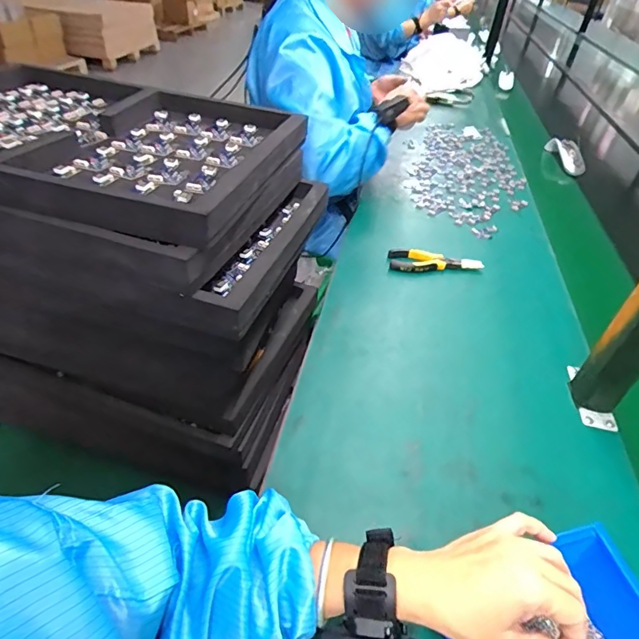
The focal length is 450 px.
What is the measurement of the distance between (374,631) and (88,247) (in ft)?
1.263

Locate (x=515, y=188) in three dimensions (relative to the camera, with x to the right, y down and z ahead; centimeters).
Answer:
(44.4, -29.7, 101.3)

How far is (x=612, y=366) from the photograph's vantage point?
1.665 ft

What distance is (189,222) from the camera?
366 mm

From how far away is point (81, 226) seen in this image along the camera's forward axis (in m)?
0.396

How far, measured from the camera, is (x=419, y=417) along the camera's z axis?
52.4 centimetres

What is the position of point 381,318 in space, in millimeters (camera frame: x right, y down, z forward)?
(91, -1, 652)

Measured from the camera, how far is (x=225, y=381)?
0.501 m

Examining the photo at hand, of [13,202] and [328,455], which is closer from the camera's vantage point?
[13,202]

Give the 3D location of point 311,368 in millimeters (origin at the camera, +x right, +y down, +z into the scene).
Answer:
(-10, 62, 567)

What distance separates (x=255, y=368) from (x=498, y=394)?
1.020ft

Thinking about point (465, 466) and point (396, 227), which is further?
point (396, 227)

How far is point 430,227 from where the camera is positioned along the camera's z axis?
0.873 m

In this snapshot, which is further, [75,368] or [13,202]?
[75,368]

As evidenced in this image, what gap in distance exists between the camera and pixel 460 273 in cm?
75.0

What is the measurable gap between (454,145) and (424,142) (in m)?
0.082

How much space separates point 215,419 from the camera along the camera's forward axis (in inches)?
21.77

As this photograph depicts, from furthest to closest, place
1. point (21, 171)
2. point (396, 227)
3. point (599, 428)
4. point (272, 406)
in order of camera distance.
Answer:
point (396, 227) → point (272, 406) → point (599, 428) → point (21, 171)

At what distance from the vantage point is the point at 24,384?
61.8 cm

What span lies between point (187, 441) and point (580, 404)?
0.494 metres

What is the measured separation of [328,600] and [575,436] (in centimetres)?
36.2

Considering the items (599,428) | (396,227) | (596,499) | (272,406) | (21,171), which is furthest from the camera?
(396,227)

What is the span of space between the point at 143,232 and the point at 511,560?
375 millimetres
